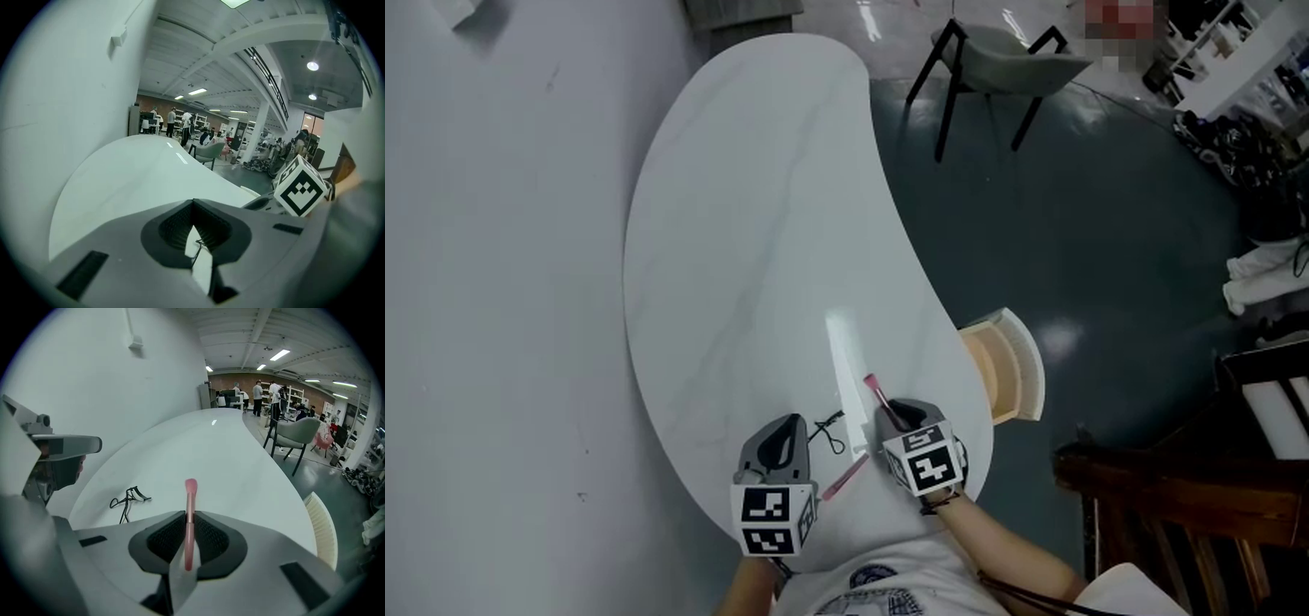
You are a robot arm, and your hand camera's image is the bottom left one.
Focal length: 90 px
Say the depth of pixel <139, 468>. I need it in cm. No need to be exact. Around 22 cm
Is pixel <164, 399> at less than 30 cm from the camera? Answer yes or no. No
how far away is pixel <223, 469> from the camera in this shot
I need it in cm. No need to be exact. Around 17 cm
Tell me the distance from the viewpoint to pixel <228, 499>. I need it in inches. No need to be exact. Around 5 in
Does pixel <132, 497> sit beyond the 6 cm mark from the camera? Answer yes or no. Yes
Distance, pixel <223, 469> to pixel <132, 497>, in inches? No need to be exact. Around 7 in
